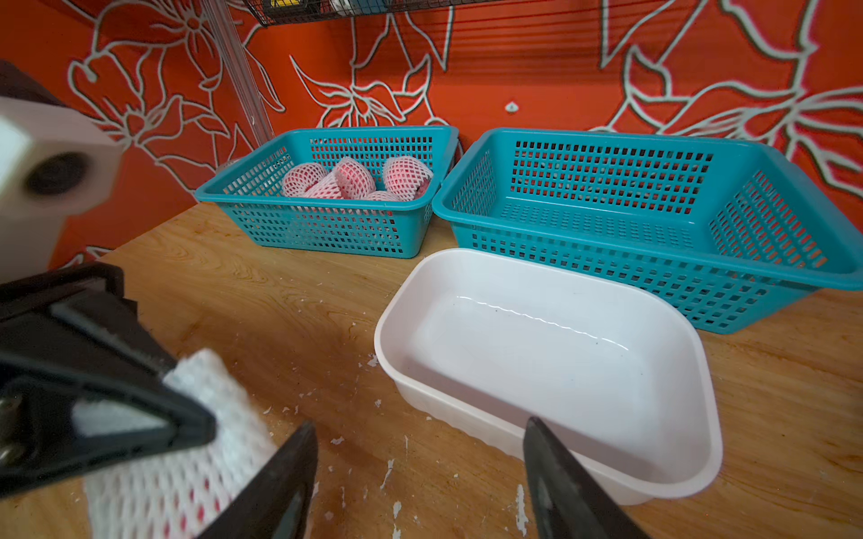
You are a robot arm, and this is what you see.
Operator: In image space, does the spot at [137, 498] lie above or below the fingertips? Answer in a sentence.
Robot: The spot at [137, 498] appears below the fingertips in the image.
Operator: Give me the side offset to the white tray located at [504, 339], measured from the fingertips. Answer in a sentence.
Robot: To be in line with the white tray located at [504, 339], the fingertips should slide 3.4 inches right.
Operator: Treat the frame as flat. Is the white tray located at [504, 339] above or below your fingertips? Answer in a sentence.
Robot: The white tray located at [504, 339] appears above the fingertips in the frame.
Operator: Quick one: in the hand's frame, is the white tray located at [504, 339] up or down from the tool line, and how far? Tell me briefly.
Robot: Shift 4.9 inches down.
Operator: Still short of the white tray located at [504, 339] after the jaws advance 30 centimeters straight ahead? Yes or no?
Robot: No.
